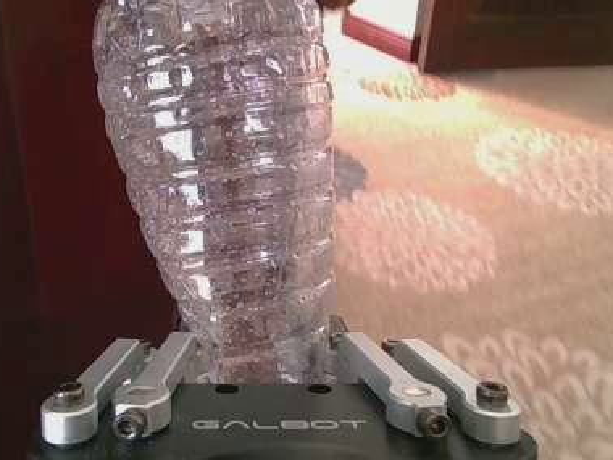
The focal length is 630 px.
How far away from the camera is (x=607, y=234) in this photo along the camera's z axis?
1256 millimetres

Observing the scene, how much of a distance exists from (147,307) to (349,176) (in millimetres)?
641

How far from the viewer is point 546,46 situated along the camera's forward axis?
2.081 m

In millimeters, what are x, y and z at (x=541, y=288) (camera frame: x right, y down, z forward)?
(379, 92, 1089)

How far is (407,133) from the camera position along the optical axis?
1.608 meters

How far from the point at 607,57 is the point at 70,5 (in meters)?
2.002

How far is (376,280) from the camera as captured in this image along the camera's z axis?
3.518 ft

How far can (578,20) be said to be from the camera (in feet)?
6.776

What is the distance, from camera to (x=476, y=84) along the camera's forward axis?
6.414 ft

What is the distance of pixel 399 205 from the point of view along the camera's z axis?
1294mm

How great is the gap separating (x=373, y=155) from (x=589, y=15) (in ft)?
3.531

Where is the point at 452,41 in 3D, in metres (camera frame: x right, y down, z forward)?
(0.449, -0.588, 1.979)

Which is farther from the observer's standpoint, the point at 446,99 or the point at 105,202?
the point at 446,99

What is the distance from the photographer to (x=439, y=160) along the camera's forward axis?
1487mm

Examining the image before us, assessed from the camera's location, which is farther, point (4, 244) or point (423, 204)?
point (423, 204)

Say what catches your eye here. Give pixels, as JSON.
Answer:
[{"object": "crumpled clear plastic bottle", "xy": [221, 226]}]

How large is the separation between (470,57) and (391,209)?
3.163 ft
